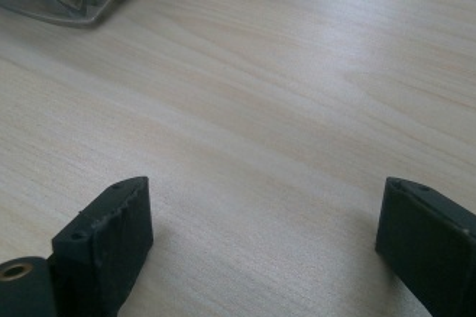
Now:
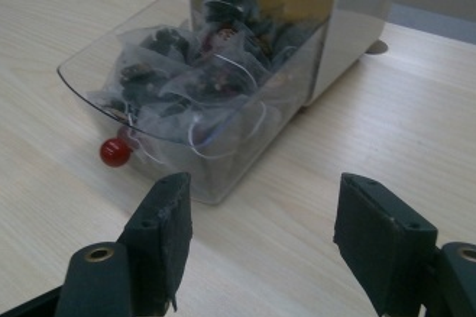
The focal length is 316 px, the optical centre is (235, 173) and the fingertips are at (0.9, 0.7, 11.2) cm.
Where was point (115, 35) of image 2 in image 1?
out of view
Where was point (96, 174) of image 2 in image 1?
out of view
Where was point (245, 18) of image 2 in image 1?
out of view
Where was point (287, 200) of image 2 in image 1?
[186, 15]
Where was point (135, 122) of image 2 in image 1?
out of view
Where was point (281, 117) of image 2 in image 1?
out of view
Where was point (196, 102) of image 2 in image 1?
out of view
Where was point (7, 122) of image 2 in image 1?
out of view
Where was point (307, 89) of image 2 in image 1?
out of view
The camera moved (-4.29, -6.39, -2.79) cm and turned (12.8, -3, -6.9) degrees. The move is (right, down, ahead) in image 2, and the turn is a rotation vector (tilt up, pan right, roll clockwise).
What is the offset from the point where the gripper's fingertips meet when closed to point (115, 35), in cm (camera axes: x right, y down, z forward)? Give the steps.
In image 1: out of view, so can't triangulate
Estimated depth ~ 21.4 cm
Right of the camera = (x - centre x) * depth / focal length = (115 - 235) * 21.4 / 316 = -8.1 cm
Down from the camera = (y - centre y) * depth / focal length = (35 - 173) * 21.4 / 316 = -9.3 cm
Offset = (right, down, depth) - fingertips = (-8.1, -9.3, 21.4) - (0.9, 0.7, 11.2) = (-9.0, -10.0, 10.2) cm
Is that point where the fingertips would close? no
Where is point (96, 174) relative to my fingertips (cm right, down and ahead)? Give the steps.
In image 1: out of view, so can't triangulate
Estimated depth ~ 21.7 cm
Right of the camera = (x - centre x) * depth / focal length = (96 - 235) * 21.7 / 316 = -9.5 cm
Down from the camera = (y - centre y) * depth / focal length = (174 - 173) * 21.7 / 316 = 0.1 cm
Offset = (right, down, depth) - fingertips = (-9.5, 0.1, 21.7) - (0.9, 0.7, 11.2) = (-10.4, -0.6, 10.5) cm
Is that point where the fingertips would close? no
